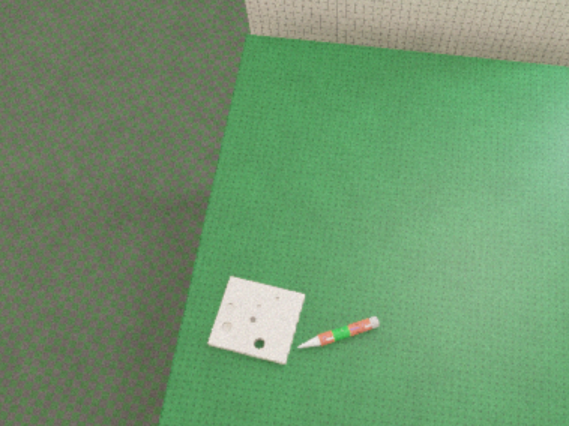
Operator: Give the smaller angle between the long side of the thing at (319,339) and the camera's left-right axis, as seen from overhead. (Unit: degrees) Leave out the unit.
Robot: 17
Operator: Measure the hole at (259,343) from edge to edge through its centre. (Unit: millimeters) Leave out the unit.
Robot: 15
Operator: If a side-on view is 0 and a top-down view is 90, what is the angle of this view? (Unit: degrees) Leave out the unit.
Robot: 63
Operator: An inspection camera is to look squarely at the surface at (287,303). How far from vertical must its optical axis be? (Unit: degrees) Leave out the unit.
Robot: 1
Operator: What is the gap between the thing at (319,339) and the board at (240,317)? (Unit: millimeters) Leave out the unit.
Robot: 9
